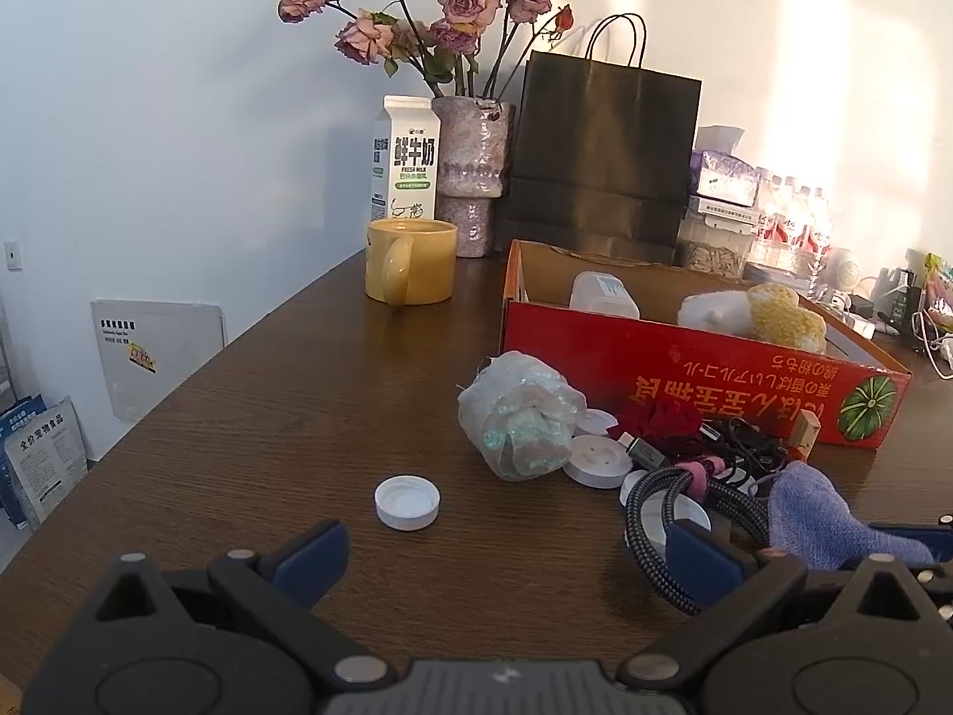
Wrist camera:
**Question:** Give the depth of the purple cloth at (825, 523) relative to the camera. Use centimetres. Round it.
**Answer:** 21

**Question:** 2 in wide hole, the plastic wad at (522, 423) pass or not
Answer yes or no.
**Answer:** no

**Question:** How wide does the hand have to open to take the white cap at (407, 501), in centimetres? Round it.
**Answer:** 3

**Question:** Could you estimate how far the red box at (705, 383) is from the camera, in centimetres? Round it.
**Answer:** 31

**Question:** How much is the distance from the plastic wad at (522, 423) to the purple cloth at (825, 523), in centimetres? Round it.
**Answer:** 16

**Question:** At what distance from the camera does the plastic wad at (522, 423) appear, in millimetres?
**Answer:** 241

